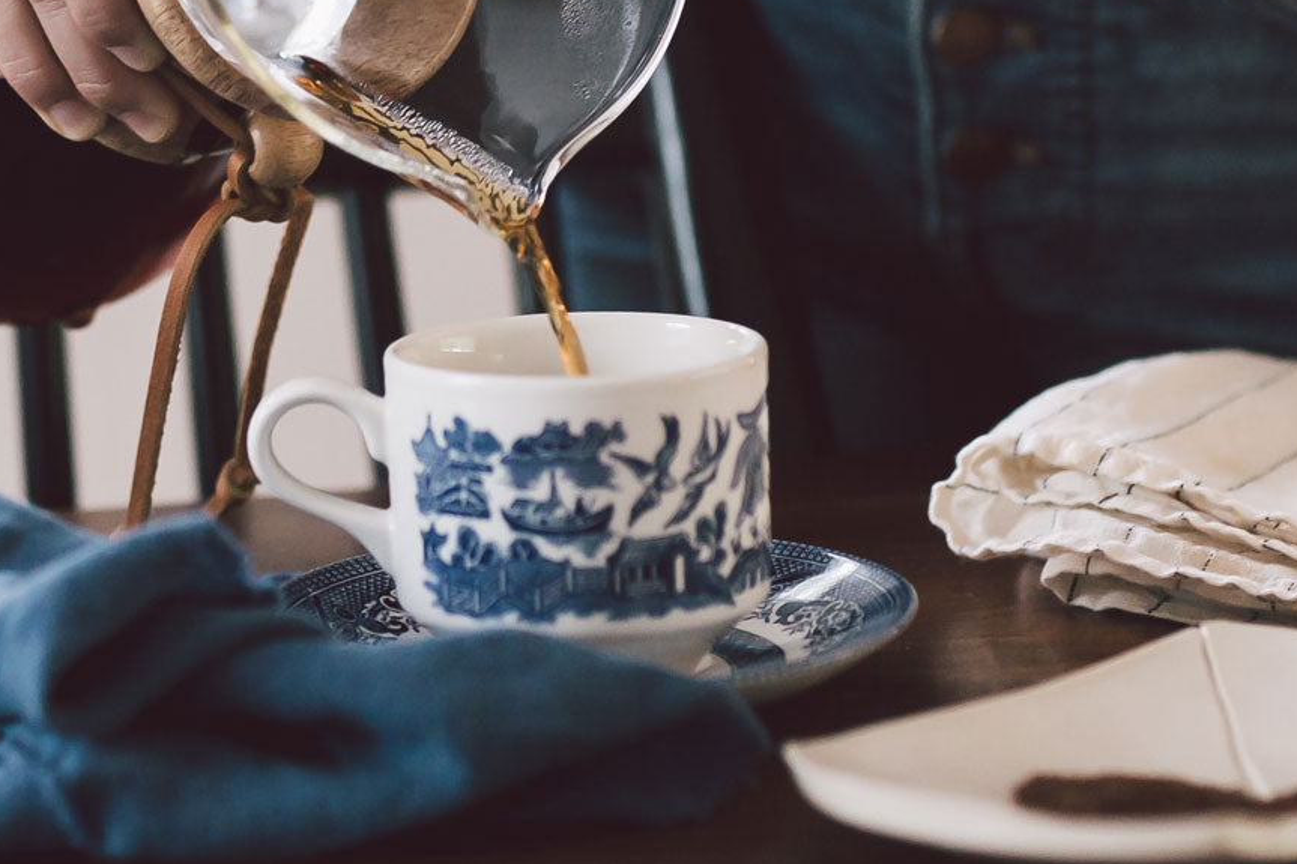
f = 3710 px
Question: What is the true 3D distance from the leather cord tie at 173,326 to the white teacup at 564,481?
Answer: 0.109 meters

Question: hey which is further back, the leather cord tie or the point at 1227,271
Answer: the point at 1227,271

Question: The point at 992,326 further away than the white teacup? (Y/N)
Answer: Y

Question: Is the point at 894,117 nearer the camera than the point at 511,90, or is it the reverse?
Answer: the point at 511,90

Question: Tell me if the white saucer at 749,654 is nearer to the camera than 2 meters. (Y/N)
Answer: Y

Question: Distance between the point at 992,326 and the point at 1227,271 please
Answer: 0.074 meters

